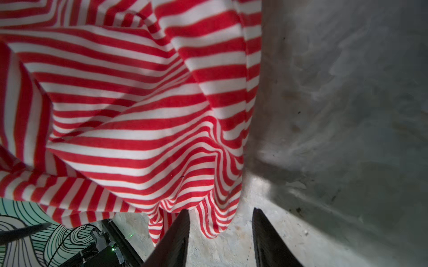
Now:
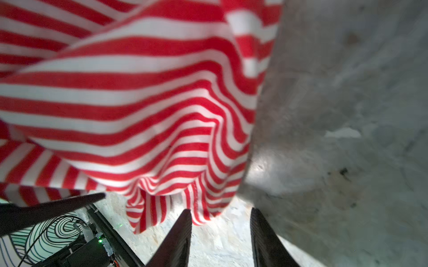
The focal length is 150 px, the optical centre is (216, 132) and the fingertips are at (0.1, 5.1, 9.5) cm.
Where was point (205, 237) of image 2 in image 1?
[206, 251]
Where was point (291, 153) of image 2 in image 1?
[264, 192]
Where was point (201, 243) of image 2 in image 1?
[202, 256]
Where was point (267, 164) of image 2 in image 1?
[249, 198]
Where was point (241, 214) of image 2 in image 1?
[233, 234]
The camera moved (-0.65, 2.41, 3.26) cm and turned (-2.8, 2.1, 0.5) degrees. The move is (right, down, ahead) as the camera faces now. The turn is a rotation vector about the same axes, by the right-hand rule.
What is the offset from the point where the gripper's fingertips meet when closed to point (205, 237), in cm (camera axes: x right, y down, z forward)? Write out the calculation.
In image 1: (206, 251)
Lens distortion: small
Without the rotation = (206, 251) rotated by (2.8, -2.1, -0.5) degrees = (202, 240)
Shift in x = 202 − 205 = -3 px, too small to triangulate
Estimated depth ≈ 13.2 cm
Right of the camera ≈ -0.9 cm
Down from the camera ≈ 8.7 cm
From the fingertips = (right, down, depth) − fingertips = (-0.9, 8.7, 13.2) − (0.1, 5.1, 9.5) = (-1.0, 3.6, 3.7) cm
Would the fingertips close on that exact spot? no
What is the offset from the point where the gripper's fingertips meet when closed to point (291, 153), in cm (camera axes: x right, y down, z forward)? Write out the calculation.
In image 1: (264, 192)
Lens distortion: small
Without the rotation = (264, 192) rotated by (2.8, -2.1, -0.5) degrees = (258, 183)
Shift in x = 258 − 291 = -33 px
Pixels from centre = 258 − 216 = 42 px
Depth = (focal length × move right − pixels from centre × move ahead) ÷ shift = (150 × (-0.65) − 42 × 3.26) ÷ (-33) = (-97.5 − 136.92) ÷ (-33) = -234.42 ÷ (-33) = 7.1 cm
Right of the camera = (x − centre x) × depth ÷ focal length = (291 − 216) × 7.1 ÷ 150 = 3.5 cm
Down from the camera = (y − centre y) × depth ÷ focal length = (153 − 132) × 7.1 ÷ 150 = 1.0 cm
From the fingertips = (right, down, depth) − fingertips = (3.5, 1.0, 7.1) − (0.1, 5.1, 9.5) = (3.4, -4.1, -2.4) cm
Would the fingertips close on that exact spot? no
